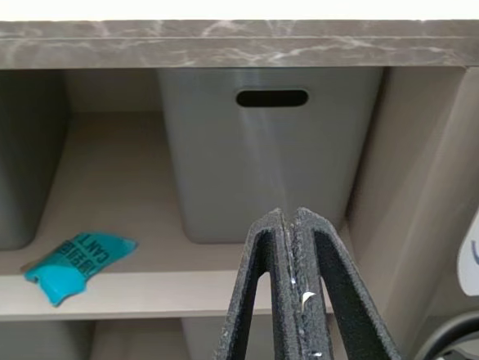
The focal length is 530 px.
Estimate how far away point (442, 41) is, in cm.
38.4
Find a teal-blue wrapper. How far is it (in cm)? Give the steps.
Pixel: (93, 249)
Opposite edges: (42, 290), (113, 236)
Size in pixels = sqrt((113 - 42)**2 + (290 - 236)**2) = 89 px
Actual size ~ 12.2 cm
Depth = focal length * actual size / size in pixels = 530 * 12.2 / 89 = 72.7 cm
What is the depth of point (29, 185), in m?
0.74
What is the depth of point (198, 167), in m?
0.66
